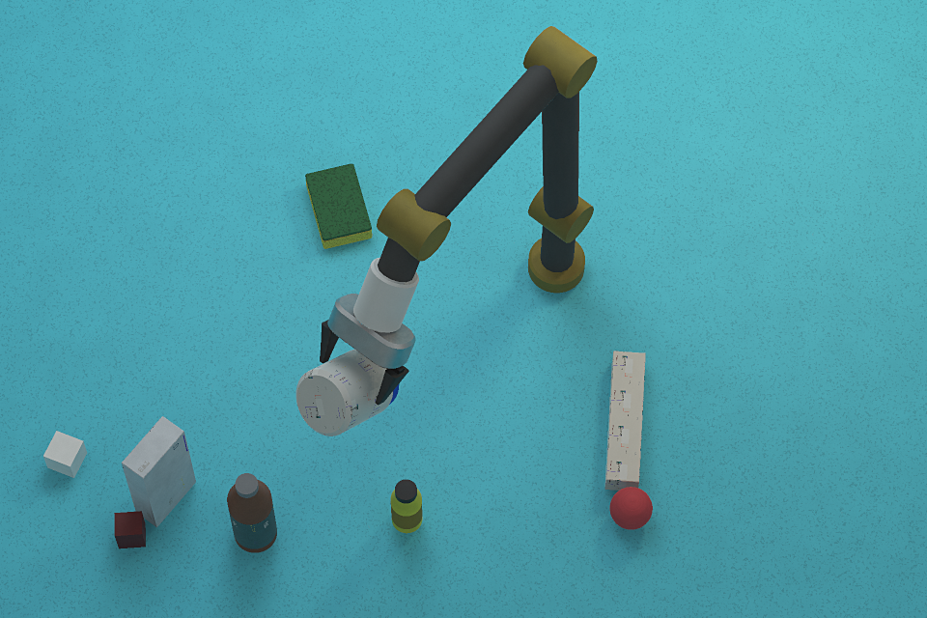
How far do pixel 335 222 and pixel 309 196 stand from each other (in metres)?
0.07

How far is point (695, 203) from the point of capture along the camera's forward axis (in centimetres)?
370.2

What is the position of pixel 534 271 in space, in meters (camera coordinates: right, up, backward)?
(0.101, 0.053, -3.614)

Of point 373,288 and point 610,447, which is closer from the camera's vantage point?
point 373,288

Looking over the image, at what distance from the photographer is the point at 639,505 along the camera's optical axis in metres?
3.43

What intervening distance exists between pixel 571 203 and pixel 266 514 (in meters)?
0.59

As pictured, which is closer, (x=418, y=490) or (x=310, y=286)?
(x=418, y=490)

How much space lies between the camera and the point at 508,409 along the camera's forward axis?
11.661 ft

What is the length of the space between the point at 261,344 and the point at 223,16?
55.6 cm

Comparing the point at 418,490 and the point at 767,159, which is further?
the point at 767,159

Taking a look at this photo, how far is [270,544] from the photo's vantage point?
3.46 metres

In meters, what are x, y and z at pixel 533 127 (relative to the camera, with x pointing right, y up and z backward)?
(0.104, 0.269, -3.758)

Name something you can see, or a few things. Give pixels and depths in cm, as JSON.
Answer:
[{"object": "box", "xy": [159, 471], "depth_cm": 335.4}]

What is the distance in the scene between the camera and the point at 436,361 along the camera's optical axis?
3.59 m

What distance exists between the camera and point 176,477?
11.227ft

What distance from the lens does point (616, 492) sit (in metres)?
3.46

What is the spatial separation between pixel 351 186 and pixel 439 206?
62.1cm

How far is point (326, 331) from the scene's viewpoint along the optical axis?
319.8 cm
